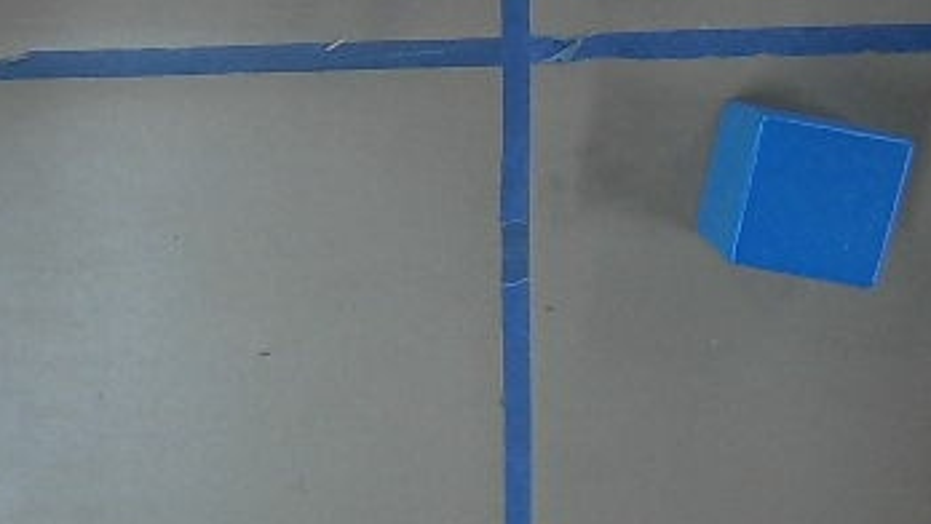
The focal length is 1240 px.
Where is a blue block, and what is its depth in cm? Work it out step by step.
Position in the image: (809, 193)
Opposite edges: (708, 175), (896, 216)
Apparent size = √((896 - 708)² + (216 - 175)²) = 192 px
True size ≈ 6.3 cm
Depth = focal length × true size / apparent size = 1240 × 6.3 / 192 = 40.7 cm
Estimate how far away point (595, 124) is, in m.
0.442
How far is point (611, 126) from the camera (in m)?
0.442
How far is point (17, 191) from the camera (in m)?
0.456
